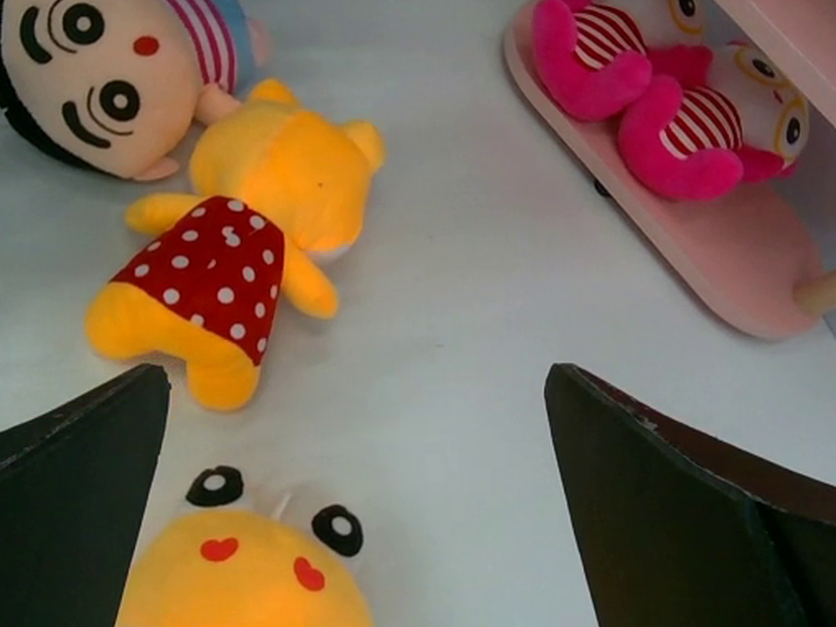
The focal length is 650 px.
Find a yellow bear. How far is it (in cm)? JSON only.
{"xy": [282, 175], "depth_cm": 35.9}
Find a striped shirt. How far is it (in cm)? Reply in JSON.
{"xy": [708, 122], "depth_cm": 52.8}
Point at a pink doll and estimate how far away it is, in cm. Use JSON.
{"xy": [106, 60], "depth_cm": 33.8}
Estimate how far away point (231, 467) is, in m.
0.328
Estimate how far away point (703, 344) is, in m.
0.544
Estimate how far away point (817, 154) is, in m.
0.611
